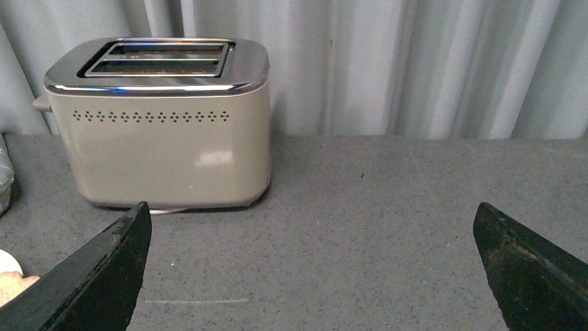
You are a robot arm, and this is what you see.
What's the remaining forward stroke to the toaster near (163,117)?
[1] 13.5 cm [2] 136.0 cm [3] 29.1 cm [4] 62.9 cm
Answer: 3
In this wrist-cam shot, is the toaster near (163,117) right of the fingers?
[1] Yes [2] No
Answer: 2
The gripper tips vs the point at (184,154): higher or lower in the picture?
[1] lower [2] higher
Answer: 1
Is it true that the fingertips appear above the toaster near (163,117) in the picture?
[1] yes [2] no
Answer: 2
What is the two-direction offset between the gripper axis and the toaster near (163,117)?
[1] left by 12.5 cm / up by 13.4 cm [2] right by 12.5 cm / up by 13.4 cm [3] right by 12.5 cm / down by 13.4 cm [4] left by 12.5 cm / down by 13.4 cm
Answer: 4
